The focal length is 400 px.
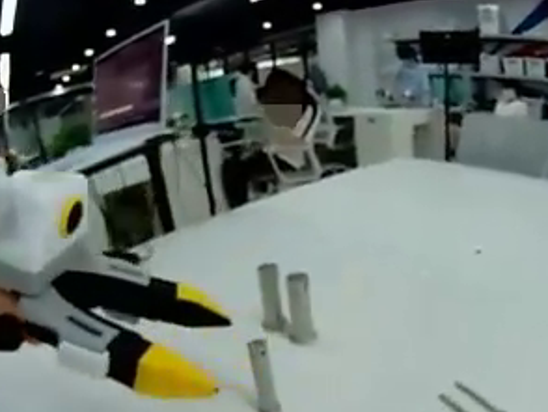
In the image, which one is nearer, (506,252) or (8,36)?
(506,252)

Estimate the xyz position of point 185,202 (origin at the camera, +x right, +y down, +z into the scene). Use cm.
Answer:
(-51.3, -3.3, 227.9)

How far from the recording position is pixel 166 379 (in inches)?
7.85

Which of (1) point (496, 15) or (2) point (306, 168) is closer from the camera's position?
(2) point (306, 168)

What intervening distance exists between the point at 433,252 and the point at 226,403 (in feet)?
1.16

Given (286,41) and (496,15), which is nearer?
(496,15)

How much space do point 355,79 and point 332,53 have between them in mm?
583

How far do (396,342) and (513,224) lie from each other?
40.2cm

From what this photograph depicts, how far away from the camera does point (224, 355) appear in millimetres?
341

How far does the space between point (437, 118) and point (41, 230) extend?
425.8 centimetres

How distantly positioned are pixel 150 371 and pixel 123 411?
124mm

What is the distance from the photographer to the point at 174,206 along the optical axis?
2.28 m

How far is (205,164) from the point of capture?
7.083 ft

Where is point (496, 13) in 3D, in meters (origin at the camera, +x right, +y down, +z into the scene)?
(2.962, -2.887, 4.464)

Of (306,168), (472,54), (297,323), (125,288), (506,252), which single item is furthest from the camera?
(472,54)

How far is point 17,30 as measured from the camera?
3846 millimetres

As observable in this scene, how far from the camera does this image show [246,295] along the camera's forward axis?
1.482ft

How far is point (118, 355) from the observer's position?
7.79 inches

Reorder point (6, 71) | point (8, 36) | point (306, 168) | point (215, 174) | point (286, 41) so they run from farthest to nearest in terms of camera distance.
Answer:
1. point (286, 41)
2. point (6, 71)
3. point (8, 36)
4. point (306, 168)
5. point (215, 174)

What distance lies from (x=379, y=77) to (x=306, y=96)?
353.0 centimetres

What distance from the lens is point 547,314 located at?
329 millimetres

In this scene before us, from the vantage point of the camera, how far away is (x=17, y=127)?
14.474ft

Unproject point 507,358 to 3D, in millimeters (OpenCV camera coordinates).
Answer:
(201, 122, 278)
